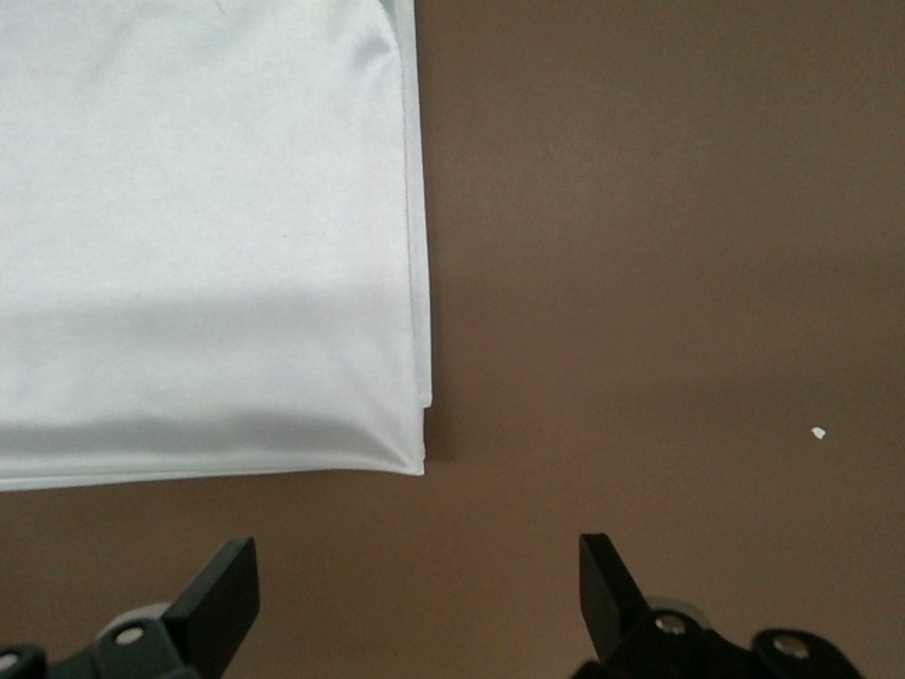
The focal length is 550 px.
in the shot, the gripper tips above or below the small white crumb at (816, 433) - below
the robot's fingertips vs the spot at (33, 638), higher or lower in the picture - higher
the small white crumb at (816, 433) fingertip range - 13.8 in
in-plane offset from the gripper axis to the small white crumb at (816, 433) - 10.6 in right, 1.2 in down
